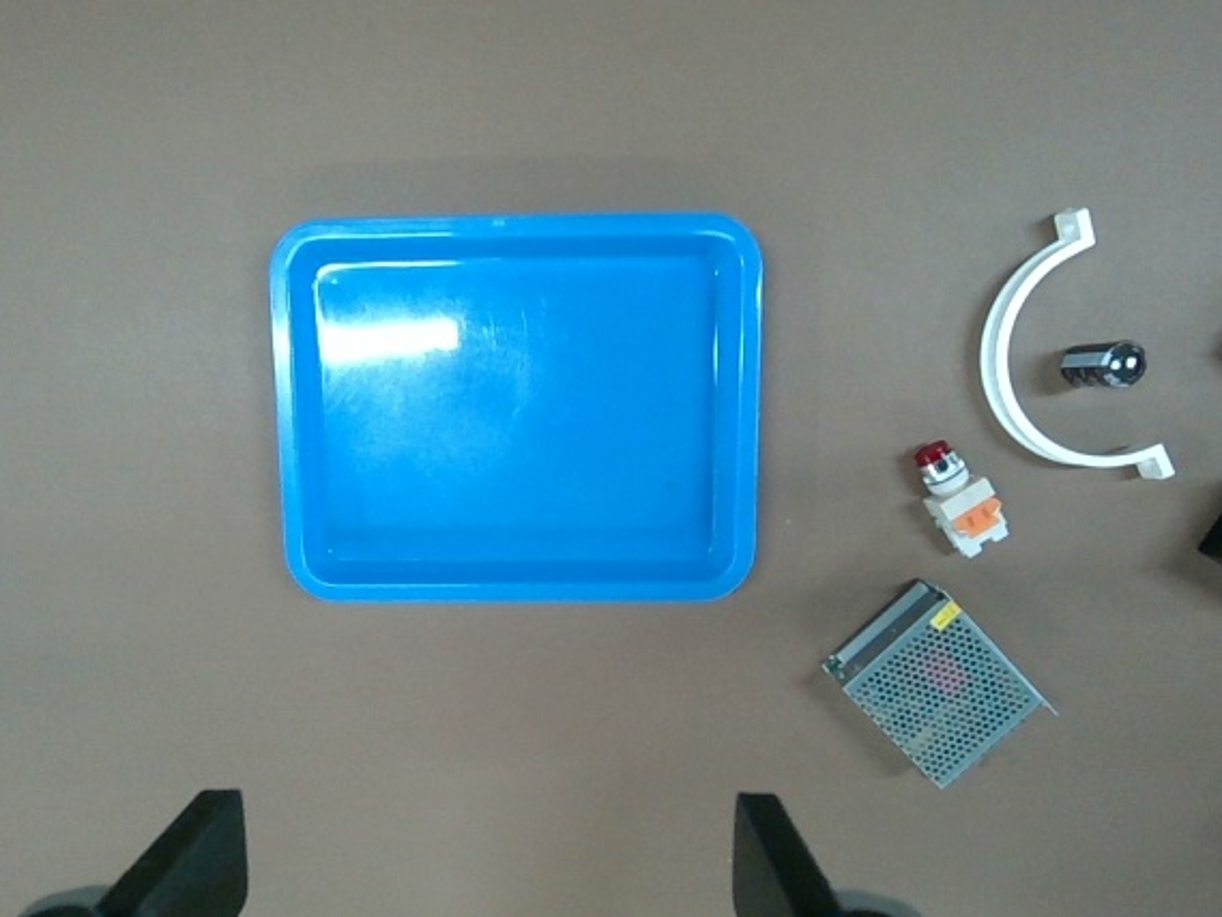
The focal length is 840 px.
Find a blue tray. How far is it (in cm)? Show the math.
Pixel: (518, 398)
Edges: (278, 406), (759, 406)
Apparent span = 759 − 278 = 481 px
True span ≈ 33.4 cm
Distance from the camera = focal length × true span ÷ apparent span = 840 × 33.4 ÷ 481 = 58.3 cm
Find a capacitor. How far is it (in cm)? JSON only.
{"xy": [1115, 364], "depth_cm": 53.8}
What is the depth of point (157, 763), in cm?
65.3
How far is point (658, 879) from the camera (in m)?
0.660
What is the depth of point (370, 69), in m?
0.568
